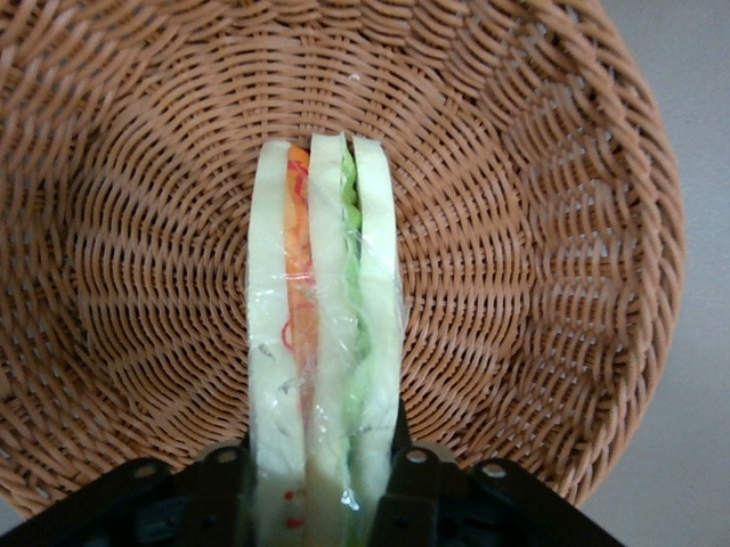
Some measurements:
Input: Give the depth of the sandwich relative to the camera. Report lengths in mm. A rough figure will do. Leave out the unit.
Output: 124
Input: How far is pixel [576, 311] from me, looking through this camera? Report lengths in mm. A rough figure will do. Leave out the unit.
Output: 188
